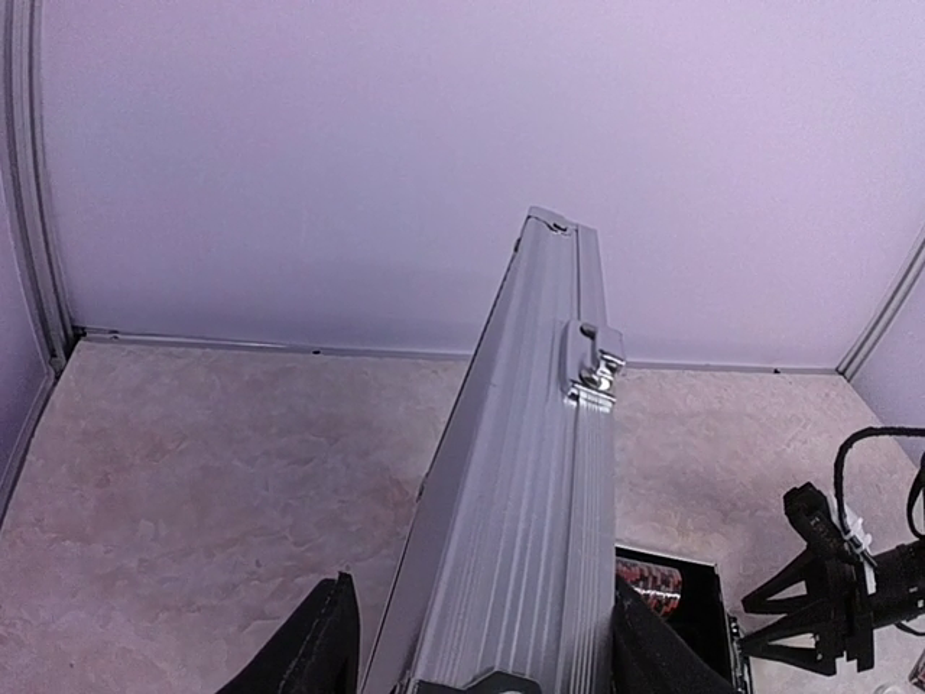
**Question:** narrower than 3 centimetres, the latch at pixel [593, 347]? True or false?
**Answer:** True

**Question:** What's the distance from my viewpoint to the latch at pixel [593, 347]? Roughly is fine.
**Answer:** ~13 centimetres

